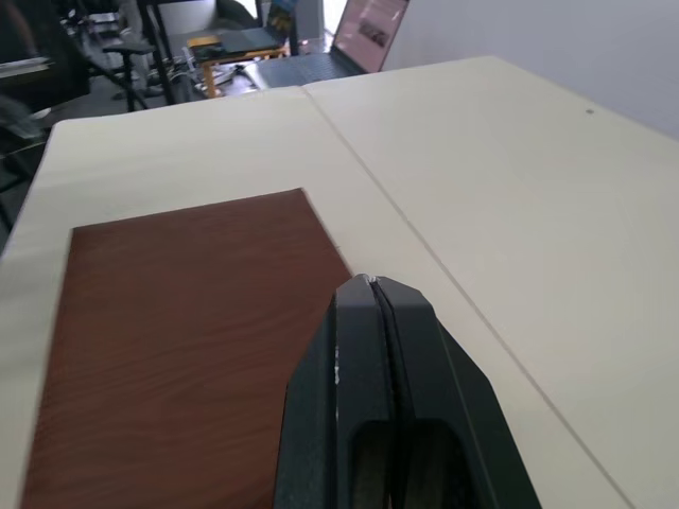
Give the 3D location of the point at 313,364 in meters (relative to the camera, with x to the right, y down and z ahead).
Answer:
(-0.004, 0.019, 0.070)

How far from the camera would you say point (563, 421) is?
0.859ft

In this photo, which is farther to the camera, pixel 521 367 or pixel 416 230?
pixel 416 230

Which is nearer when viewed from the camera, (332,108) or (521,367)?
(521,367)

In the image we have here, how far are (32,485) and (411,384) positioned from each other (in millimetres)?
250

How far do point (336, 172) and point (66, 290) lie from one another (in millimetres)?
307

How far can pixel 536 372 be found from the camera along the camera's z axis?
289 mm

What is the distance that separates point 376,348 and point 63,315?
1.096ft

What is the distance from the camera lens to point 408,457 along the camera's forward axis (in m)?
0.06

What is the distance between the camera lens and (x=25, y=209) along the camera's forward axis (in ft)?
1.53

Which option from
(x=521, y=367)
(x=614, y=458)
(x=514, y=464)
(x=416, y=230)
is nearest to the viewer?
(x=514, y=464)

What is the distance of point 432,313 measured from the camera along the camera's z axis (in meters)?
0.07

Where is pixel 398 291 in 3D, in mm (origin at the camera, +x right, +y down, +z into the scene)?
(12, 8, 82)

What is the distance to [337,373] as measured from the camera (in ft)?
0.20

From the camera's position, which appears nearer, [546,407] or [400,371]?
[400,371]

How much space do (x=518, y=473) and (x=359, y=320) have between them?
0.105 feet

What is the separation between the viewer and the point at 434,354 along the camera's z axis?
66 millimetres

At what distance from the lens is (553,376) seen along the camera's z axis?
0.29 meters

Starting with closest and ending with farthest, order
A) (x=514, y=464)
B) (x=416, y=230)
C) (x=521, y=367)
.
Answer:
(x=514, y=464) → (x=521, y=367) → (x=416, y=230)

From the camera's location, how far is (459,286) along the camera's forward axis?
356 mm

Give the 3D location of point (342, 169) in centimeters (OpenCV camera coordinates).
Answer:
(0.4, -10.4, 51.2)

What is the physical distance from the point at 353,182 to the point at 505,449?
1.450 feet
